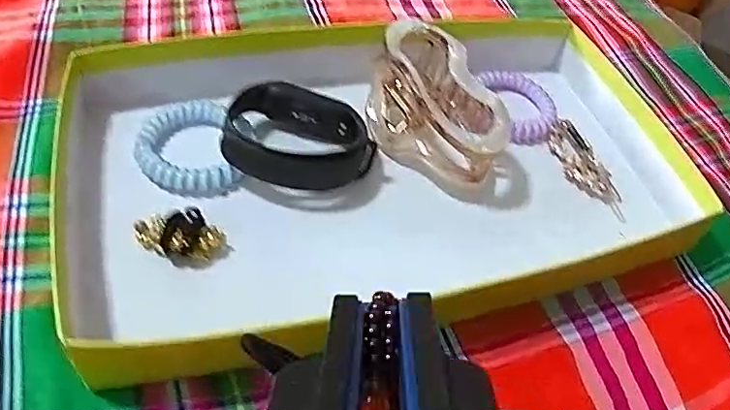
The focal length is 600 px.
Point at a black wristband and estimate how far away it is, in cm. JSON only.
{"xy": [292, 110], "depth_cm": 27.0}
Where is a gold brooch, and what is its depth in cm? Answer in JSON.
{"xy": [179, 236], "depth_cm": 21.3}
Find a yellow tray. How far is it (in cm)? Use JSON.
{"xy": [136, 315], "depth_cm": 20.0}
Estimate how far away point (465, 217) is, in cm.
26.1
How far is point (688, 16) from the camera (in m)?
1.123
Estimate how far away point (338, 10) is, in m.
0.354
